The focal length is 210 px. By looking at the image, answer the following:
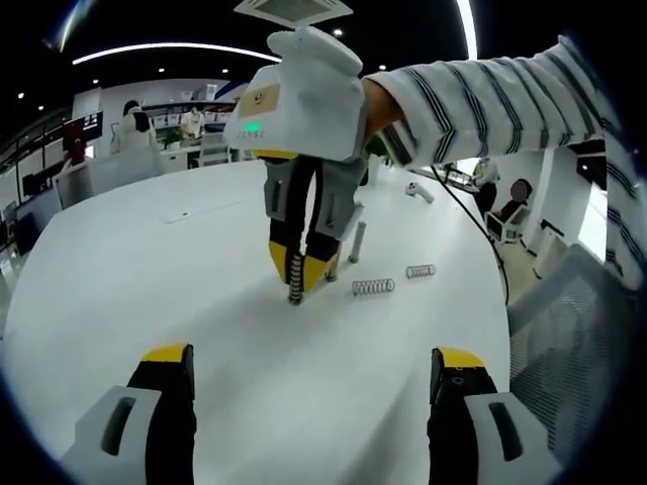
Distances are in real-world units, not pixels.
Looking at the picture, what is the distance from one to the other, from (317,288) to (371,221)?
0.26 metres

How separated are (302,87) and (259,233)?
0.29 meters

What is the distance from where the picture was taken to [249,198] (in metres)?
0.50

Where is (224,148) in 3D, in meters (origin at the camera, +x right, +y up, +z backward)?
(-1.350, 1.491, -2.619)

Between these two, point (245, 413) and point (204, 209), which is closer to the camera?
point (245, 413)

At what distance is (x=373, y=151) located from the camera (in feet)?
2.34

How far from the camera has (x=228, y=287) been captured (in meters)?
0.23

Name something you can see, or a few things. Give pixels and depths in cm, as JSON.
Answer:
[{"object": "loose springs", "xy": [373, 288], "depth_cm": 25.1}, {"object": "held spring", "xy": [295, 280], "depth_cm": 20.2}, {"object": "pin", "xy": [356, 244], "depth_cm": 28.9}]

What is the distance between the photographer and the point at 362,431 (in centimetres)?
10.8

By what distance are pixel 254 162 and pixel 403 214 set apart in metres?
0.87

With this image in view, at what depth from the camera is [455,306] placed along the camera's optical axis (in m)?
0.23

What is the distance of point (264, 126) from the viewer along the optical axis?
0.08 metres

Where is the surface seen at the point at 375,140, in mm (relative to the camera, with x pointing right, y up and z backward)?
(205, 397, -678)

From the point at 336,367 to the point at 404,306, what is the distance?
0.383ft

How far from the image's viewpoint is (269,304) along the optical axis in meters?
0.21

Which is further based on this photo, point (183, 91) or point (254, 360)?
point (183, 91)

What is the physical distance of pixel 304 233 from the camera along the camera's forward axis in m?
0.36

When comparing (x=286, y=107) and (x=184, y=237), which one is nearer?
(x=286, y=107)
